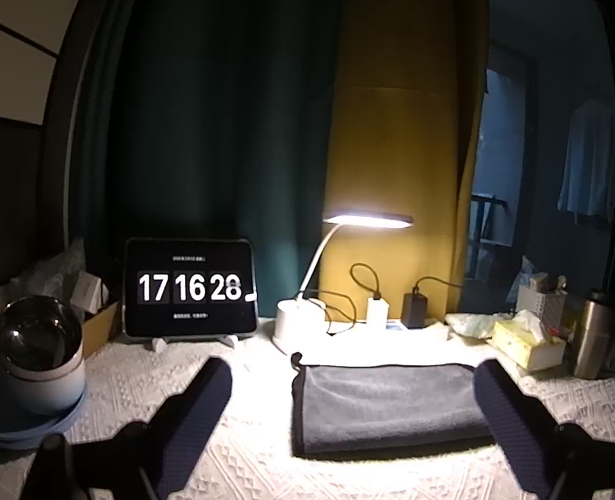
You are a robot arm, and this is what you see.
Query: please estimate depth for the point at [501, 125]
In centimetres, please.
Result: 221.8 cm
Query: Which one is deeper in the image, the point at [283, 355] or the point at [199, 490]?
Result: the point at [283, 355]
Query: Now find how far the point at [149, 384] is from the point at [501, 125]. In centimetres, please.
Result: 284.1 cm
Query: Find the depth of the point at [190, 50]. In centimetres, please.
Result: 53.3 cm
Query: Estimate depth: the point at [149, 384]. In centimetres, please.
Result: 39.9 cm
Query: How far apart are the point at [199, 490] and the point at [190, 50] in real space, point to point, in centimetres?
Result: 69.7 cm
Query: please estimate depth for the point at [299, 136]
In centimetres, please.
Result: 60.6 cm
